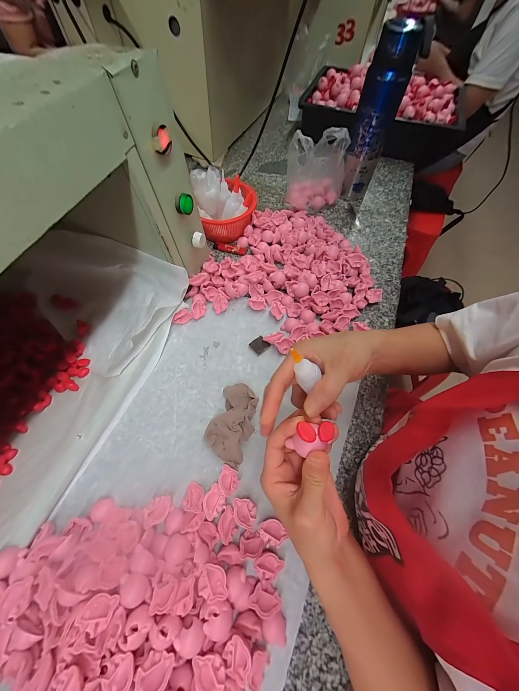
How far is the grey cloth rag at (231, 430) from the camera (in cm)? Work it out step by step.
Endpoints: (247, 385), (219, 458)
Actual size ≈ 11.6 cm
Size in the image = sqrt((247 - 219)^2 + (458 - 385)^2) = 78 px
Focal length ≈ 240 px
Distance from the camera = focal length * actual size / size in the image = 240 * 11.6 / 78 = 35.7 cm
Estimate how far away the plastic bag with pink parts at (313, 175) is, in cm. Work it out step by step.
Endpoints: (325, 130), (324, 208)
Actual size ≈ 18.2 cm
Size in the image = sqrt((325 - 324)^2 + (208 - 130)^2) = 78 px
Distance from the camera = focal length * actual size / size in the image = 240 * 18.2 / 78 = 56.0 cm
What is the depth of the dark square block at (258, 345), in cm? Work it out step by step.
Endpoints: (256, 354), (268, 342)
Actual size ≈ 3.0 cm
Size in the image = sqrt((268 - 256)^2 + (354 - 342)^2) = 17 px
Distance from the camera = focal length * actual size / size in the image = 240 * 3.0 / 17 = 42.4 cm
